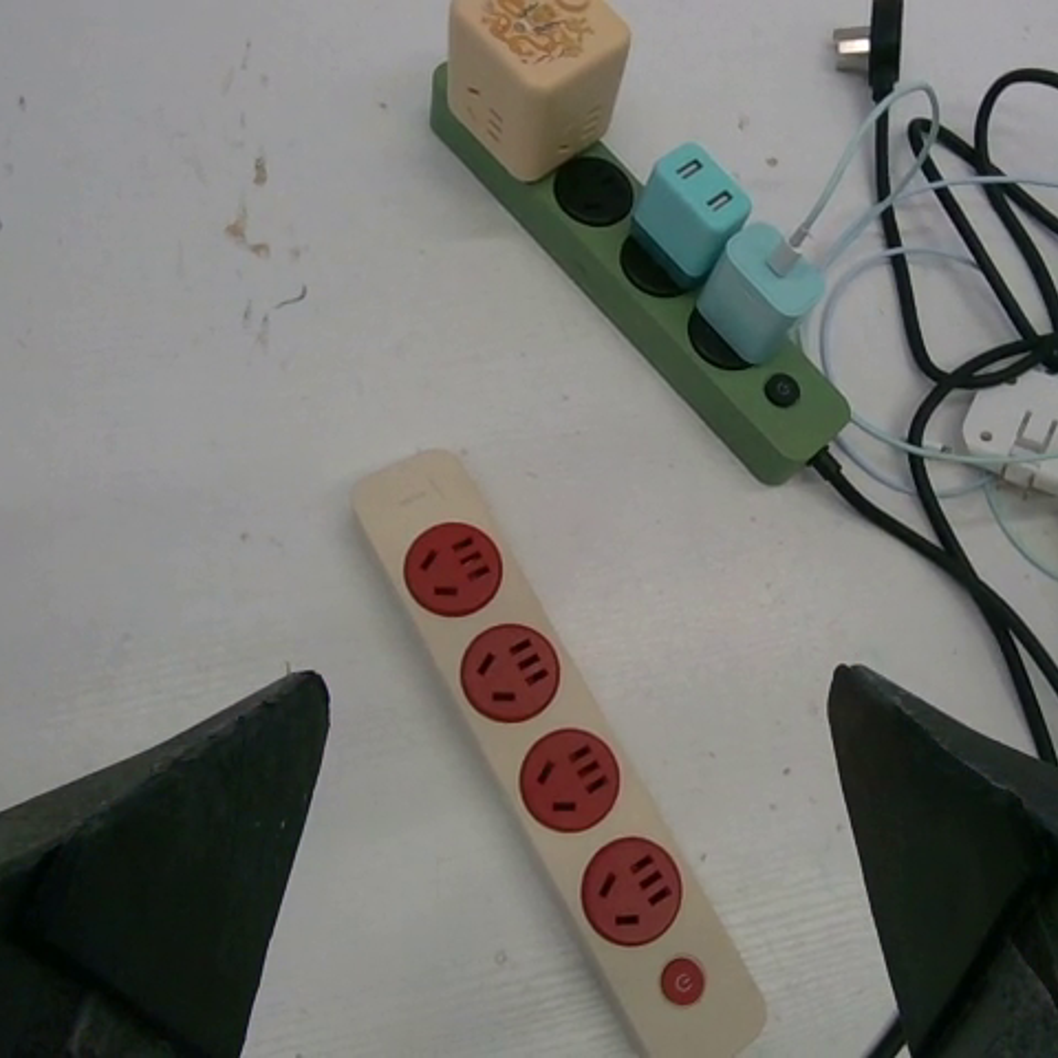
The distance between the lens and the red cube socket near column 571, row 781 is 12 inches.
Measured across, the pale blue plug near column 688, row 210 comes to 2 inches.
